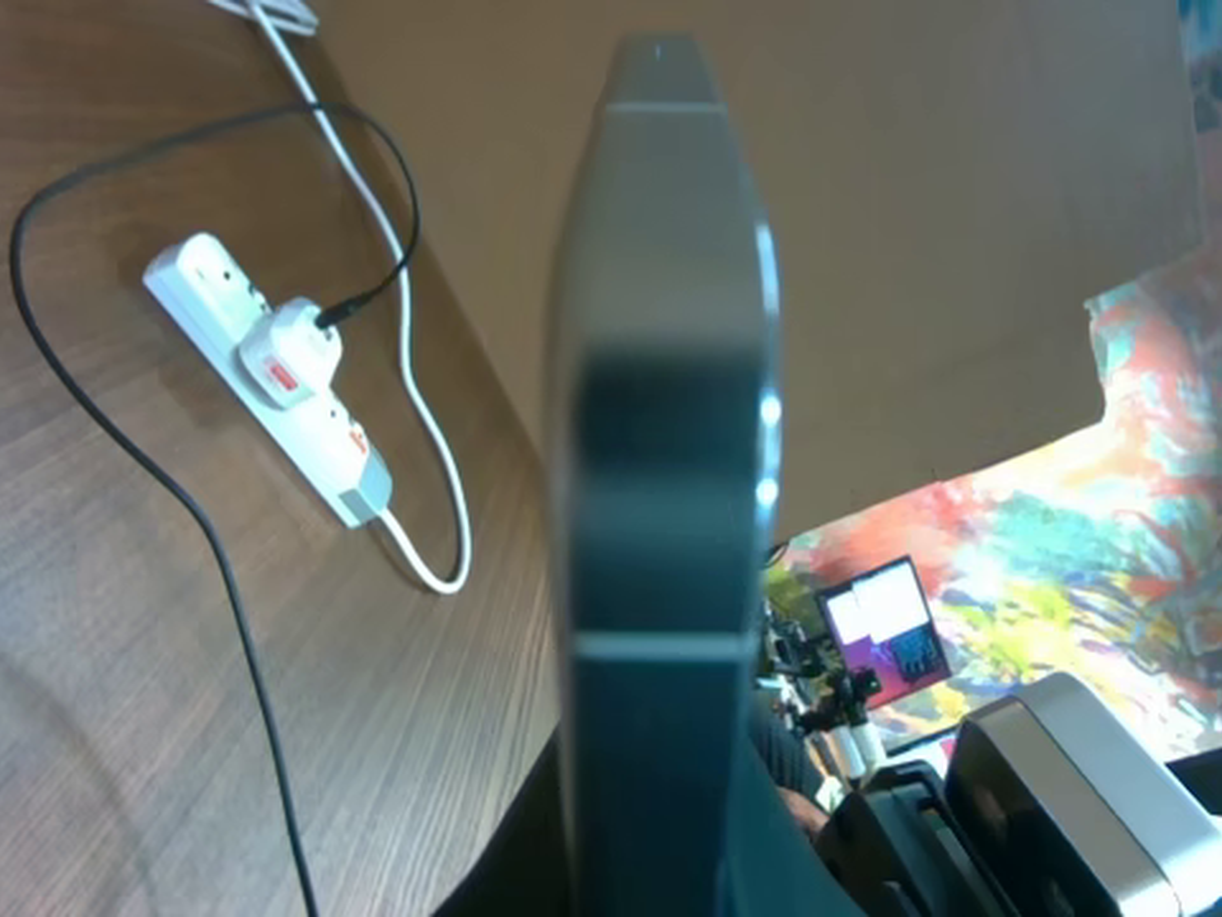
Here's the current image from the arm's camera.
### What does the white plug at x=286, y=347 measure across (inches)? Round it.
2

